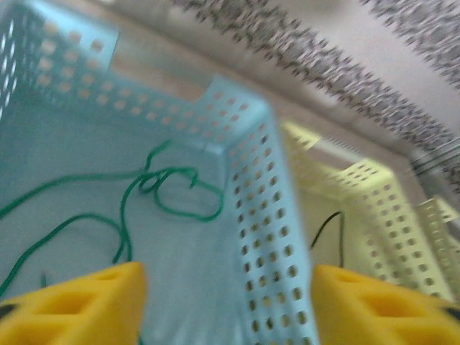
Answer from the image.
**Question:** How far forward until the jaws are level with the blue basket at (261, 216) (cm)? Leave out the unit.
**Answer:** 13.1

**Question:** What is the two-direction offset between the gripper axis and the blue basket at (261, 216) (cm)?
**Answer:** right by 2.9, down by 6.5

